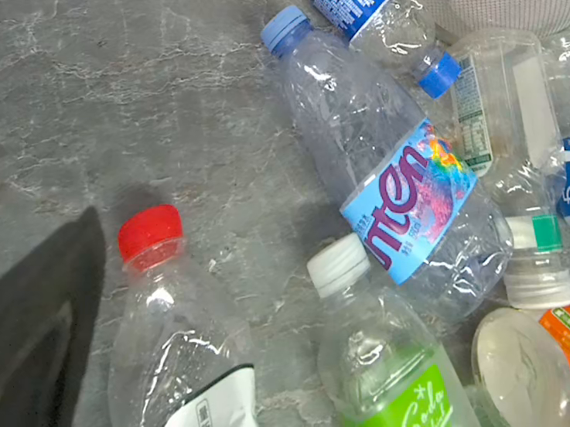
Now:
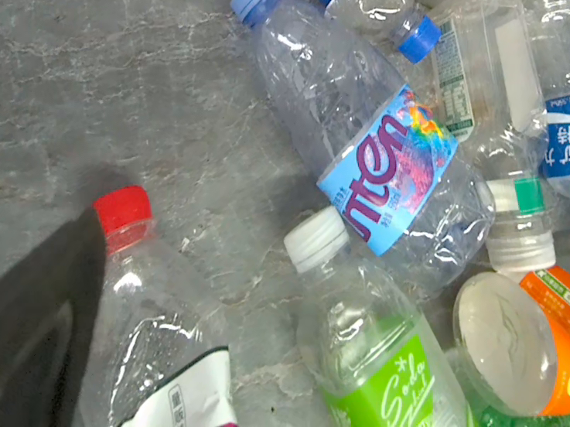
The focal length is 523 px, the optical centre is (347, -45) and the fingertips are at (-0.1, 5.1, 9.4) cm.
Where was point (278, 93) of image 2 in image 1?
[304, 122]
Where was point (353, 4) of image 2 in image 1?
[377, 38]
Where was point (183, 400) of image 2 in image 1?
[210, 414]
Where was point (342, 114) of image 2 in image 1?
[365, 143]
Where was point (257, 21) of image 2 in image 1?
[284, 52]
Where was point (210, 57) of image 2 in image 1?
[239, 85]
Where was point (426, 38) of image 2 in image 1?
[446, 73]
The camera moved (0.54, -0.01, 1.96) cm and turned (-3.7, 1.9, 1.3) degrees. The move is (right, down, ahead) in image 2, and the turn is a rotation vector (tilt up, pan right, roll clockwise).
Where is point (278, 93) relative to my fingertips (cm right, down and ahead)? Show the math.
In image 1: (304, 122)
Lens distortion: small
Without the rotation = (304, 122) rotated by (3.7, -1.9, -1.3) degrees = (291, 87)
Shift in x = 291 - 278 = 13 px
Pixels from centre = 291 - 347 = -56 px
Depth = (focal length * move right - pixels from centre * move ahead) / shift = (523 * 0.54 - (-56) * 1.96) / 13 = (282.42 - (-109.76)) / 13 = 392.18 / 13 = 30.2 cm
Right of the camera ≈ -4.0 cm
Down from the camera ≈ 7.5 cm
Offset = (right, down, depth) - fingertips = (-4.0, 7.5, 30.2) - (-0.1, 5.1, 9.4) = (-3.9, 2.4, 20.8) cm
Is that point where the fingertips would close? no
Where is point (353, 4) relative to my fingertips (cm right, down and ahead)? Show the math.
In image 1: (377, 38)
Lens distortion: small
Without the rotation = (377, 38) rotated by (3.7, -1.9, -1.3) degrees = (361, 3)
Shift in x = 361 - 353 = 8 px, too small to triangulate
Estimated depth ≈ 34.4 cm
Right of the camera ≈ 0.4 cm
Down from the camera ≈ 3.0 cm
Offset = (right, down, depth) - fingertips = (0.4, 3.0, 34.4) - (-0.1, 5.1, 9.4) = (0.5, -2.1, 25.0) cm
Is that point where the fingertips would close? no
